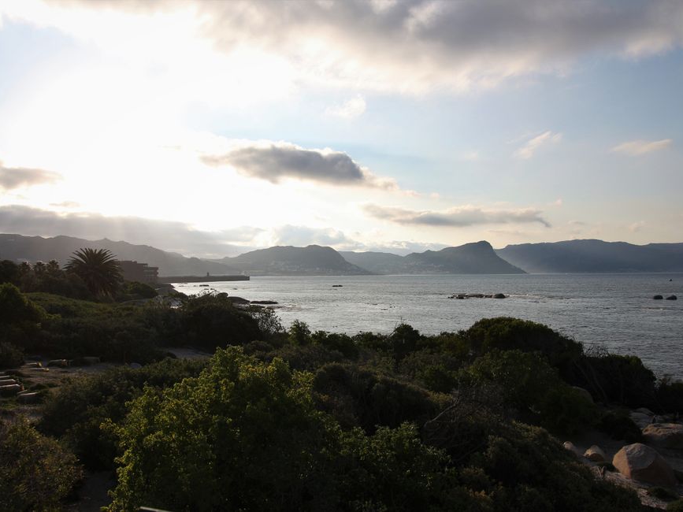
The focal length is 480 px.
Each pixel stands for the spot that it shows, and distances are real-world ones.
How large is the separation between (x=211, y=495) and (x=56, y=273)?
56.2 m

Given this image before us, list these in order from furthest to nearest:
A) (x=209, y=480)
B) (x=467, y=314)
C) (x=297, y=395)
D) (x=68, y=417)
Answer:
1. (x=467, y=314)
2. (x=68, y=417)
3. (x=297, y=395)
4. (x=209, y=480)

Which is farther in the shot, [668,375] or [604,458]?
[668,375]

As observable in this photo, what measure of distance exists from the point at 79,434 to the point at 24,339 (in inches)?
609

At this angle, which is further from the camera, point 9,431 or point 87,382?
point 87,382

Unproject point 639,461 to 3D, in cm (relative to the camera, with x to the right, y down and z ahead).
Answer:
(765, 528, 1258)

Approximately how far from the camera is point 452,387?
1634 cm

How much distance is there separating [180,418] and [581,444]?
14.8 meters

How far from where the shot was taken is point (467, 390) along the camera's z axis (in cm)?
1096

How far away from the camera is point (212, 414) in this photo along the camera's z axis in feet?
20.6

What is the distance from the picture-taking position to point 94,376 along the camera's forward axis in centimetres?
1302

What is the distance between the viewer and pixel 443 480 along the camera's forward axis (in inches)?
290

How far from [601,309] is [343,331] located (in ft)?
137

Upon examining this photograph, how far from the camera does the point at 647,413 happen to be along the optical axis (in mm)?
21125

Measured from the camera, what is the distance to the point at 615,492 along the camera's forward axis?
839cm

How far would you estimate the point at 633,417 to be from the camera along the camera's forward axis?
2035cm

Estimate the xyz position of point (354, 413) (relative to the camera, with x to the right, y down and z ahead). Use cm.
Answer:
(27, 343, 1047)

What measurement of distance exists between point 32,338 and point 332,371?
57.6ft

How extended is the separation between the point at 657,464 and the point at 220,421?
39.3 ft

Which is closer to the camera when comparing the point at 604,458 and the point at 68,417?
the point at 68,417

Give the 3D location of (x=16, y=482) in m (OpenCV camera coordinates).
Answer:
(-4.11, 2.86, 6.01)

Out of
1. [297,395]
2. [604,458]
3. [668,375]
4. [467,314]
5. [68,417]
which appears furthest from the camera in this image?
[467,314]

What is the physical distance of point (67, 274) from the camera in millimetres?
52470
